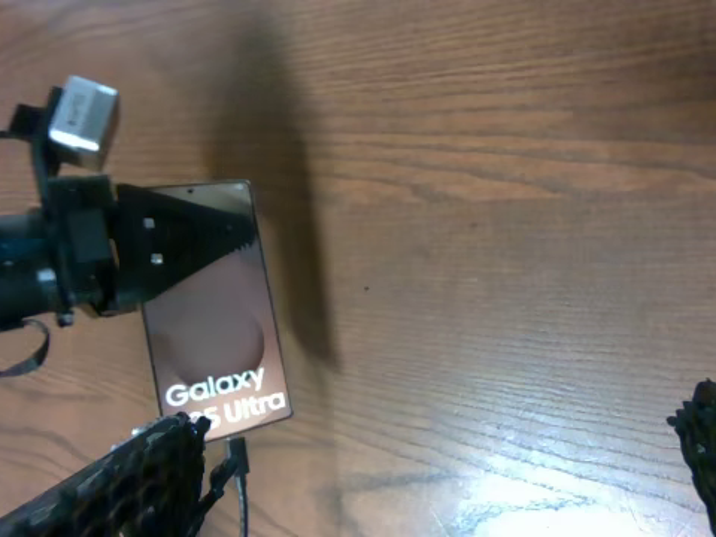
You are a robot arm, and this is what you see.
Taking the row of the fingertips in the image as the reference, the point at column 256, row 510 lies below it.
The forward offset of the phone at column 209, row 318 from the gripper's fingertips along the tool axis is 19.2 cm.
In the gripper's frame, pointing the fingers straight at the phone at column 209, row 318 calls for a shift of 13.8 cm left and 8.6 cm down.
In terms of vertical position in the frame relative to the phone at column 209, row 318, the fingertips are further down.
